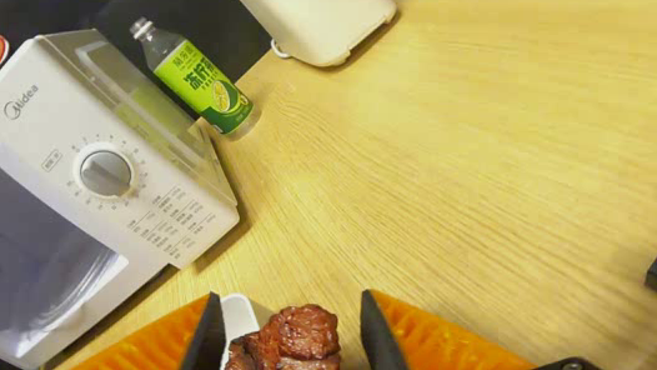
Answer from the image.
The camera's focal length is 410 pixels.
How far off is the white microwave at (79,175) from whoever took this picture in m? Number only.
0.259

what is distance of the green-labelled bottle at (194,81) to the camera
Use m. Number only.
0.435

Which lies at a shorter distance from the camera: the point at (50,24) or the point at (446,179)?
point at (446,179)

